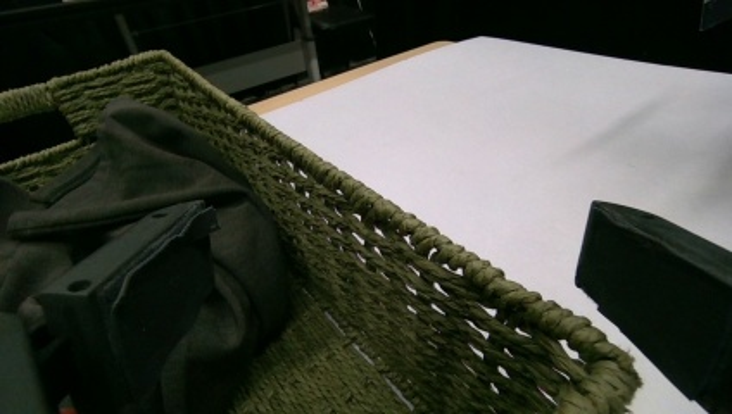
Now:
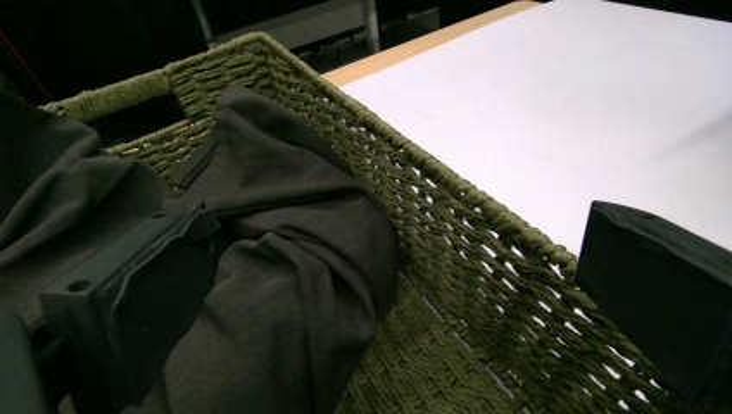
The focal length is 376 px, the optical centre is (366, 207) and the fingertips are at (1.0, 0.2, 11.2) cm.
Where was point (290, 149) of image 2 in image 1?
[179, 159]
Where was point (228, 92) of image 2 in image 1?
[114, 103]
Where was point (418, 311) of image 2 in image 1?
[318, 326]
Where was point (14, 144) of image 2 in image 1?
out of view
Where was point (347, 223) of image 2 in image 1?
[227, 228]
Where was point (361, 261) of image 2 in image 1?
[237, 266]
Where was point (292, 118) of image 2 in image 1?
[182, 129]
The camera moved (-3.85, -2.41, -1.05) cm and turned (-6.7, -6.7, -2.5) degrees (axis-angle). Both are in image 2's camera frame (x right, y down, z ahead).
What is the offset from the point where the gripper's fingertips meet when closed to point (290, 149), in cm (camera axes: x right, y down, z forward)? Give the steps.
In image 1: (179, 159)
Lens distortion: small
Corrected for the turn = (179, 159) rotated by (6.7, 6.7, 2.5) degrees = (231, 110)
Shift in x = 231 - 290 = -59 px
Pixels from centre = 231 - 366 = -135 px
Depth = (focal length · move right - pixels from centre · move ahead) / shift = (376 · (-3.85) - (-135) · (-1.05)) / (-59) = (-1447.6 - 141.75) / (-59) = -1589.35 / (-59) = 26.9 cm
Right of the camera = (x - centre x) · depth / focal length = (290 - 366) · 26.9 / 376 = -5.4 cm
Down from the camera = (y - centre y) · depth / focal length = (149 - 207) · 26.9 / 376 = -4.1 cm
Offset = (right, down, depth) - fingertips = (-5.4, -4.1, 26.9) - (1.0, 0.2, 11.2) = (-6.4, -4.3, 15.7) cm
Between the fingers? no
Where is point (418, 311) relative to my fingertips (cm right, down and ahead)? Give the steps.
In image 1: (318, 326)
Lens distortion: small
Corrected for the turn = (318, 326) rotated by (6.7, 6.7, 2.5) degrees = (359, 277)
Shift in x = 359 - 418 = -59 px
Pixels from centre = 359 - 366 = -7 px
Depth = (focal length · move right - pixels from centre · move ahead) / shift = (376 · (-3.85) - (-7) · (-1.05)) / (-59) = (-1447.6 - 7.35) / (-59) = -1454.95 / (-59) = 24.7 cm
Right of the camera = (x - centre x) · depth / focal length = (418 - 366) · 24.7 / 376 = 3.4 cm
Down from the camera = (y - centre y) · depth / focal length = (311 - 207) · 24.7 / 376 = 6.8 cm
Offset = (right, down, depth) - fingertips = (3.4, 6.8, 24.7) - (1.0, 0.2, 11.2) = (2.4, 6.6, 13.5) cm
Between the fingers? no
